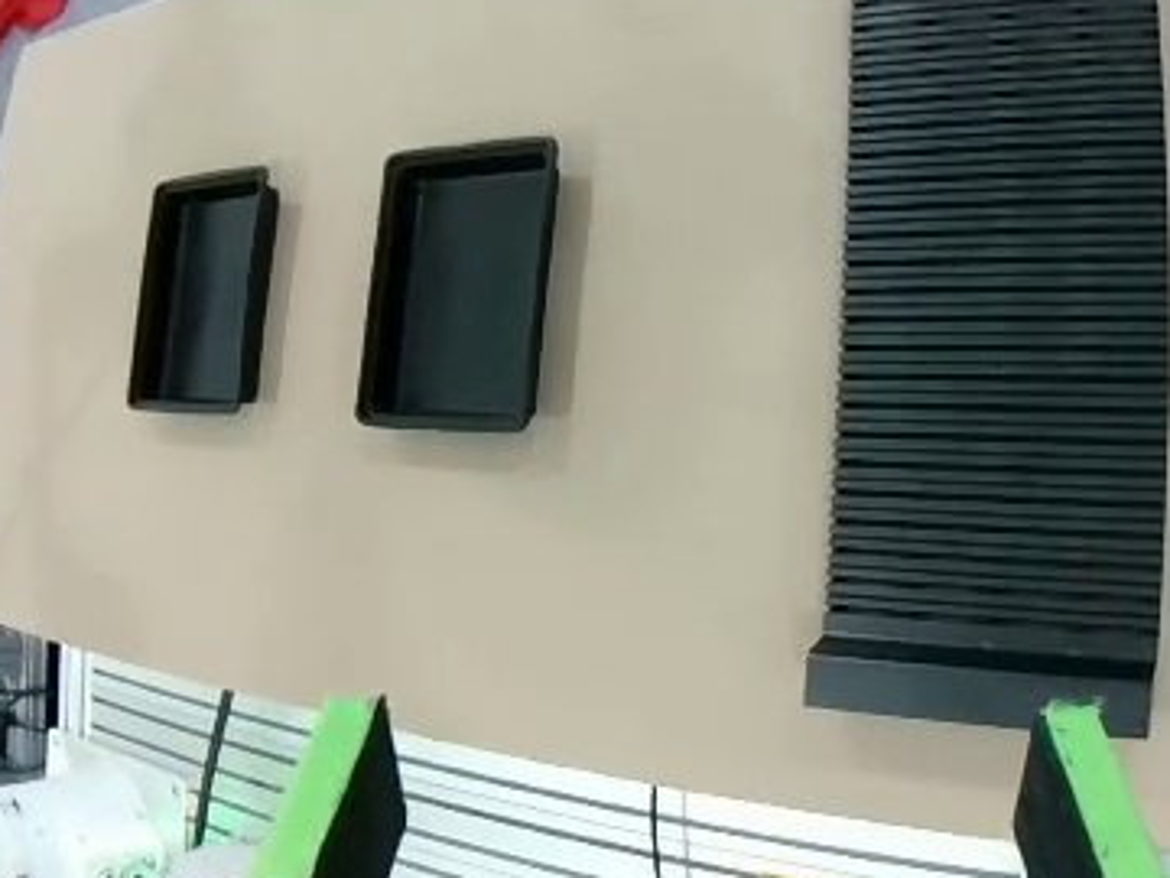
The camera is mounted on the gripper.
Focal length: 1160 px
3D dist the ESD trays near x=463, y=284 to the slotted rack near x=996, y=278 = 36.0 centimeters.
the ESD trays measured length = 18.9 centimeters.
